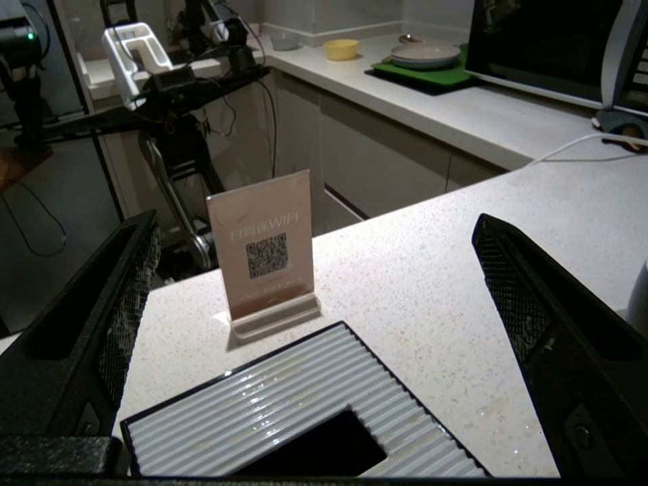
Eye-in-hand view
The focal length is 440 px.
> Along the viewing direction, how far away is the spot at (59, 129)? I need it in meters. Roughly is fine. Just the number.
1.07
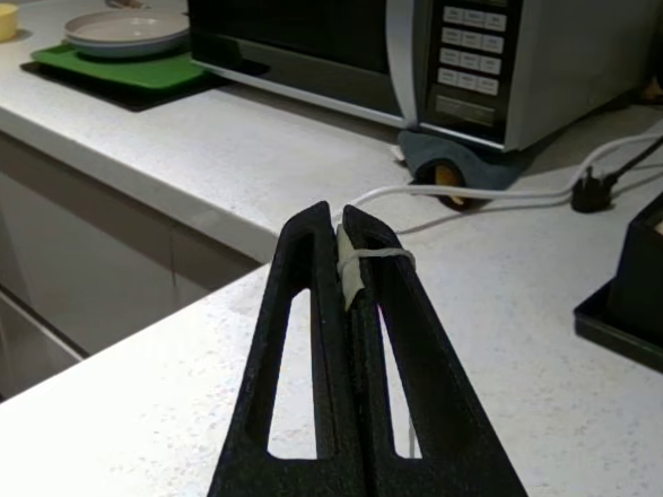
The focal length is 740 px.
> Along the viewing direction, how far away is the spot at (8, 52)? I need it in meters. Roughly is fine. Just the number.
1.15
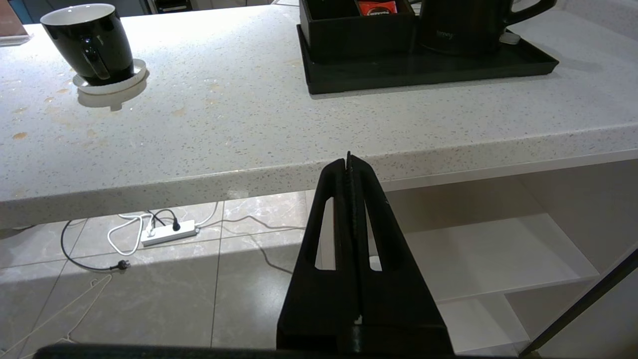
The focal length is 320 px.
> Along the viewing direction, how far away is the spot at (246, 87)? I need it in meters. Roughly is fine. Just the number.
0.45
